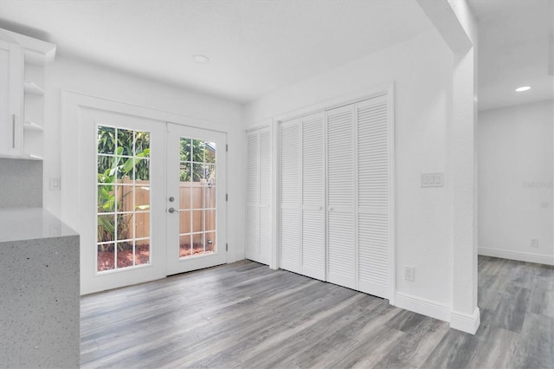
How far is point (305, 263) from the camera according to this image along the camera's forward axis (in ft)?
11.4

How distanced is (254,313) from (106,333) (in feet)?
3.78

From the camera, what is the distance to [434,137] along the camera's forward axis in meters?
2.38

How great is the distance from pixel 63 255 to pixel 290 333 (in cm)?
192

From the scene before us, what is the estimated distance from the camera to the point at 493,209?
15.0 ft

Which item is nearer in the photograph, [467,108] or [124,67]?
[467,108]

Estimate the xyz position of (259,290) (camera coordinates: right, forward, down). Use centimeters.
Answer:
(-19, 299, 114)

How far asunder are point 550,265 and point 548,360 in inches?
124

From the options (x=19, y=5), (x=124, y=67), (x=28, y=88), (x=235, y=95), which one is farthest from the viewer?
(x=235, y=95)

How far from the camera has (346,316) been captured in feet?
7.79

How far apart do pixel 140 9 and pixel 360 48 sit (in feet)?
6.34

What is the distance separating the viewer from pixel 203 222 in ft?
12.8

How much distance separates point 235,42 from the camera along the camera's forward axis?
8.42ft

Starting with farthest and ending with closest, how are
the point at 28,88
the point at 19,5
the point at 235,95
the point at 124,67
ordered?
the point at 235,95 > the point at 124,67 > the point at 28,88 > the point at 19,5

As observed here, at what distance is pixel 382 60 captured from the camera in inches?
107

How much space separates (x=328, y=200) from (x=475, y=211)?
4.71 ft

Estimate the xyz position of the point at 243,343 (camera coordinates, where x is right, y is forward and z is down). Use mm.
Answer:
(-236, 1973, 1127)

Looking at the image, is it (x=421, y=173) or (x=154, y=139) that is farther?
(x=154, y=139)

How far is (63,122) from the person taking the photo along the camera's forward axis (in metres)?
2.79

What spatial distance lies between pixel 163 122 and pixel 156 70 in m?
0.63

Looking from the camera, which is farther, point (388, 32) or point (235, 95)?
point (235, 95)

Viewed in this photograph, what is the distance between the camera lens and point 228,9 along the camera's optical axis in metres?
2.11

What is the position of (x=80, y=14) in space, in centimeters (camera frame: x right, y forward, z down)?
(-150, 213, -130)
